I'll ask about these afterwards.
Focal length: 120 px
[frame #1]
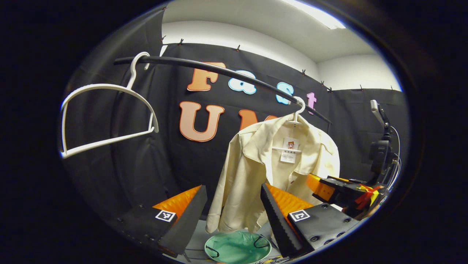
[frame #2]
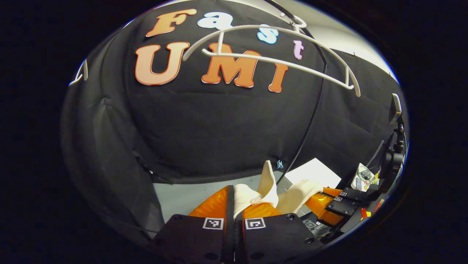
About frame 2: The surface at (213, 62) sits 53.4 centimeters from the camera.
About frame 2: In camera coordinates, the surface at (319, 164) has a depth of 83.2 centimeters.
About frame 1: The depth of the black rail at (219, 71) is 21.7 centimeters.
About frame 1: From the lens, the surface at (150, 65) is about 57.7 centimeters away.
